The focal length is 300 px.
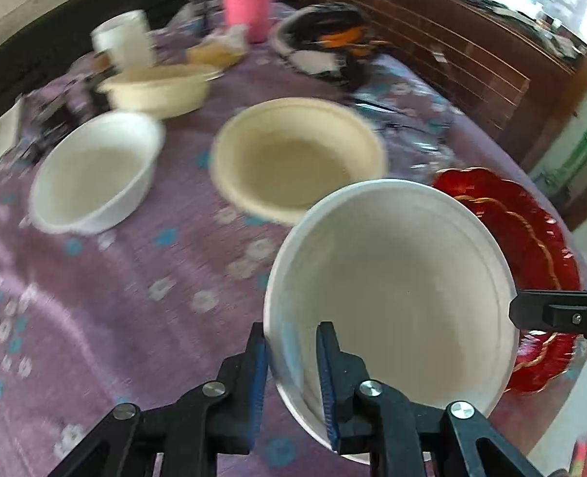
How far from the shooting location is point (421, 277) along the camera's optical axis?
0.155m

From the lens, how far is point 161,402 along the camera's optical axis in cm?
18.3

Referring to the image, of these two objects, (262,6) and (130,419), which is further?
(262,6)

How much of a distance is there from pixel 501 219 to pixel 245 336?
26.9cm

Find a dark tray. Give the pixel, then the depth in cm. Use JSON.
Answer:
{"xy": [324, 42], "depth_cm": 36.4}

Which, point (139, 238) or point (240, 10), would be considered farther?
point (240, 10)

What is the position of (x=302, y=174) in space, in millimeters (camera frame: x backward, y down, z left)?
(-292, -64, -9)

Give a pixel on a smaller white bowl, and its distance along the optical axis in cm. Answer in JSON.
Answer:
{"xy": [97, 168], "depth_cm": 28.1}

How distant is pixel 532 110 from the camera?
24.36 inches

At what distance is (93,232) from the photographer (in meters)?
0.243

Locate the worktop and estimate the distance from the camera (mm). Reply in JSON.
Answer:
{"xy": [101, 305], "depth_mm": 218}

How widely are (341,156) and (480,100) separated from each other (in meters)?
0.806

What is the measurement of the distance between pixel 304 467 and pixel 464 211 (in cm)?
19.5

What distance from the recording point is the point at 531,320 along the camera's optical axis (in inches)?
4.17

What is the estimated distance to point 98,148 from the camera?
276 millimetres

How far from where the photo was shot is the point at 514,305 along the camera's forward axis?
0.385 ft

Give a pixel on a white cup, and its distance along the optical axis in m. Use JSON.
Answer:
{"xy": [126, 38], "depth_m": 0.333}

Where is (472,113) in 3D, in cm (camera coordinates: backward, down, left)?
(-80.9, -42.7, -59.7)

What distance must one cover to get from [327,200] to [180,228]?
0.176m

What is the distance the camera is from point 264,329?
11.0 centimetres

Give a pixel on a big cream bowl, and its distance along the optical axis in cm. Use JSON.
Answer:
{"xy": [296, 159], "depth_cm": 30.0}
